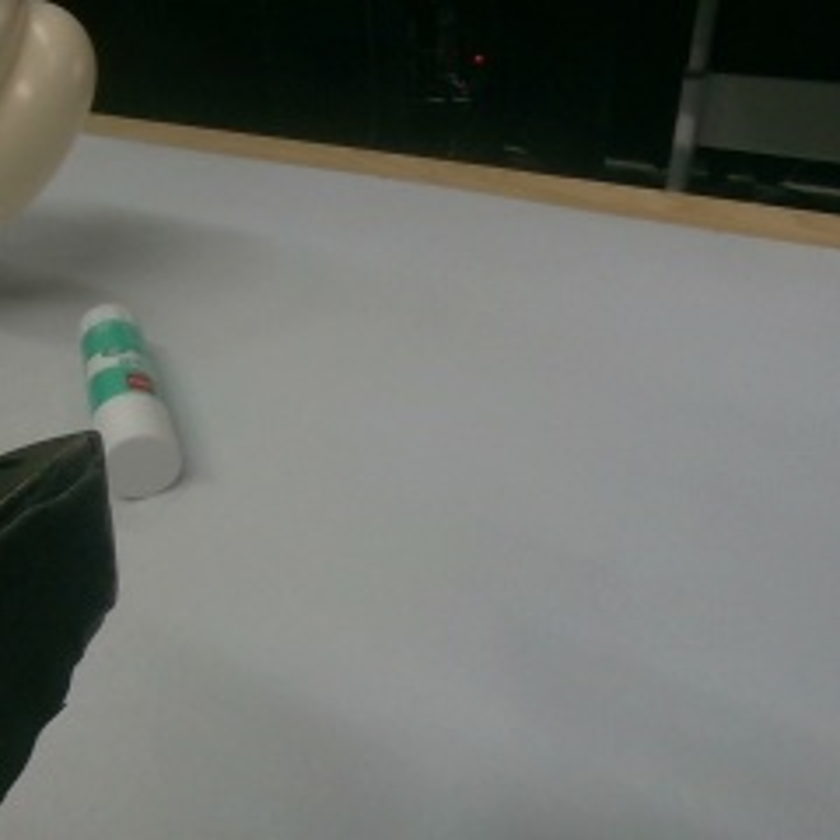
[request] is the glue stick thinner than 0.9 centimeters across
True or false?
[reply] False
